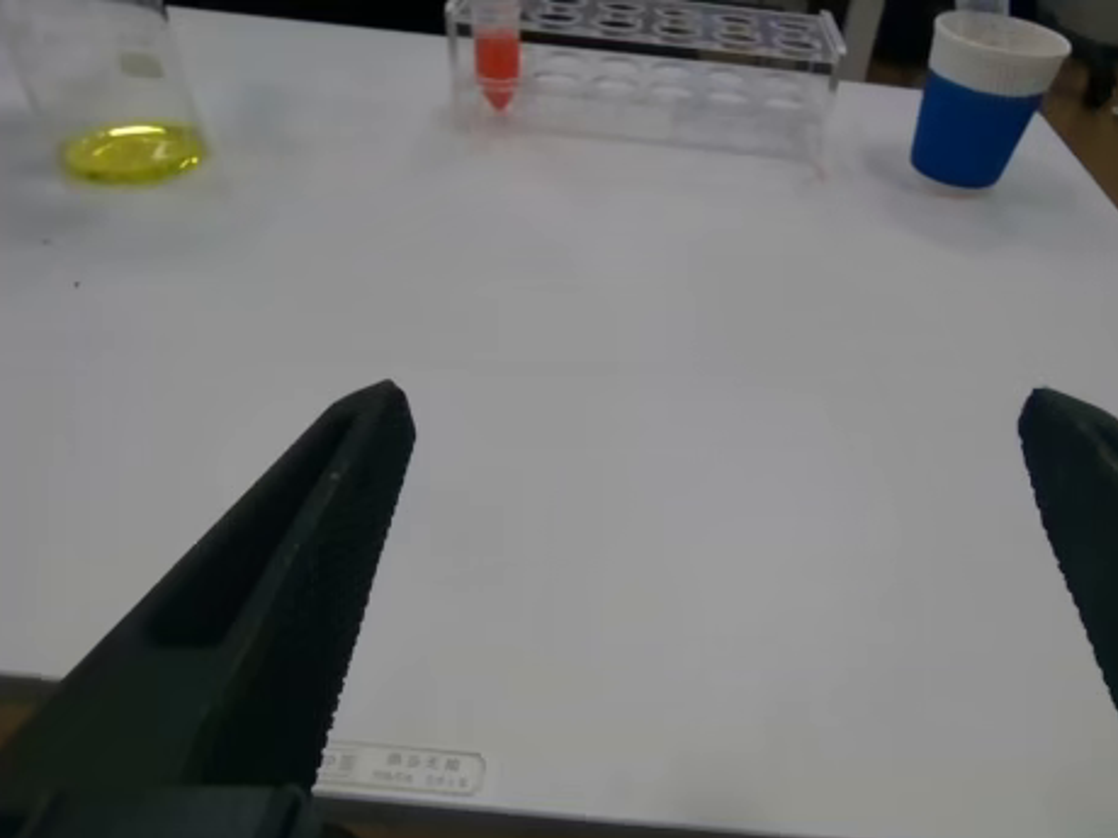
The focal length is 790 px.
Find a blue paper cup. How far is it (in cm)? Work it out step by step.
Location: (995, 59)
Endpoints: (924, 91), (1034, 111)
Apparent size = √((1034 − 924)² + (111 − 91)²) = 112 px
Real size ≈ 6.4 cm
Depth = focal length × real size ÷ apparent size = 790 × 6.4 ÷ 112 = 45.1 cm
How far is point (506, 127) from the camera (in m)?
0.513
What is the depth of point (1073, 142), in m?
2.444
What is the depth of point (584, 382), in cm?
33.9
